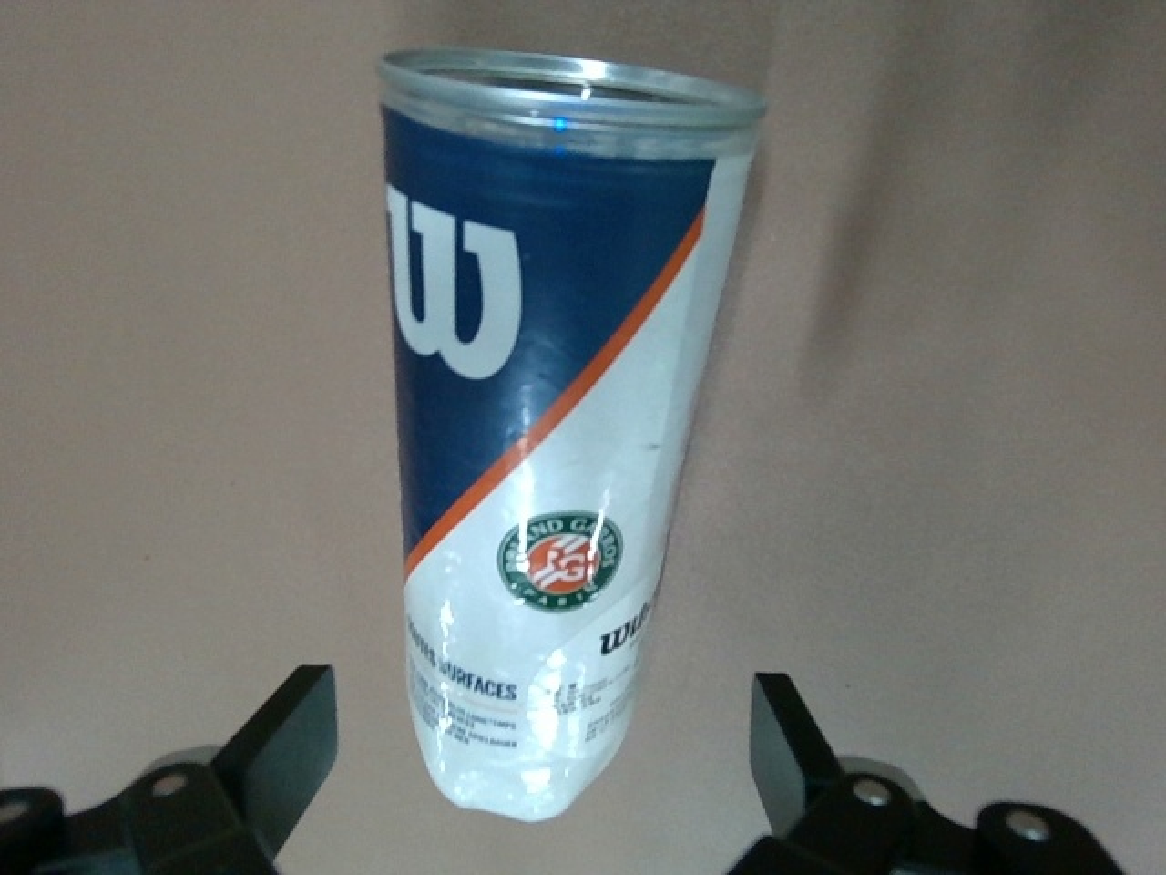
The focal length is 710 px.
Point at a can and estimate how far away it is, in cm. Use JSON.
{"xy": [565, 192], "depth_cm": 11.4}
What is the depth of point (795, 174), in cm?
17.6
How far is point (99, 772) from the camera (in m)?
0.390
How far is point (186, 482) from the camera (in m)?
0.264
